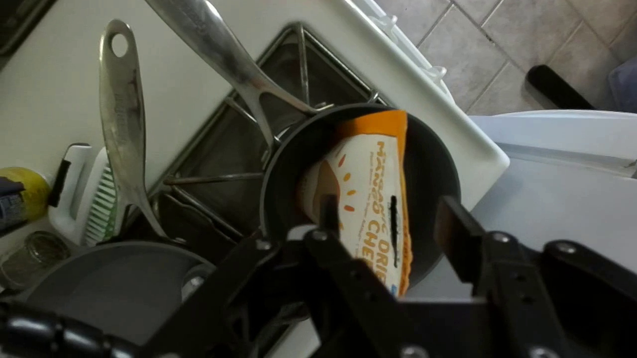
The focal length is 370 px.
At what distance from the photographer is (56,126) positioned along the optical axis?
35.0cm

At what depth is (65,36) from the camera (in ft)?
1.113

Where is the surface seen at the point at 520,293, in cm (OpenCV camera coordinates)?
(4.9, 2.8, 8.9)

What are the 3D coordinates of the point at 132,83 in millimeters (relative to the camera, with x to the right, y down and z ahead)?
(-131, -67, 254)

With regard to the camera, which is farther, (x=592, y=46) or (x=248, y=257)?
(x=592, y=46)

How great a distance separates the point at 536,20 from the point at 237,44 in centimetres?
157.0

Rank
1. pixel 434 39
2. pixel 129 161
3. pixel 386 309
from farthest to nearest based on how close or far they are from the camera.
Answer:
pixel 434 39
pixel 129 161
pixel 386 309

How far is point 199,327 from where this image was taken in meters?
0.083

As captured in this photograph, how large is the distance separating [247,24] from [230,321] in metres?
0.339

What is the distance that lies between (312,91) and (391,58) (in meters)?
0.090

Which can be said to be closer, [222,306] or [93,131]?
[222,306]

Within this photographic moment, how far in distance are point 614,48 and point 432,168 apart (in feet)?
5.614

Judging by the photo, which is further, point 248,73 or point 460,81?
point 460,81

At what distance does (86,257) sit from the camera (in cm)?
30.5

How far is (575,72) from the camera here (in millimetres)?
1489

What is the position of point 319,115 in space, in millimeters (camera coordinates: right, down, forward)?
(-1, -49, 271)

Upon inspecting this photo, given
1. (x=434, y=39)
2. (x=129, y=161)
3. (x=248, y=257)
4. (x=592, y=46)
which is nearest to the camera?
(x=248, y=257)

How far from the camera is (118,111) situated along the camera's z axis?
255 mm

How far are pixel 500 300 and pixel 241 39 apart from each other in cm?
34.9

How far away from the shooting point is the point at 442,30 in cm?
136.4

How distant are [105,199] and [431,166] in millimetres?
291

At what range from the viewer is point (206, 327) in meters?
0.083

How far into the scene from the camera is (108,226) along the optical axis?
13.33 inches
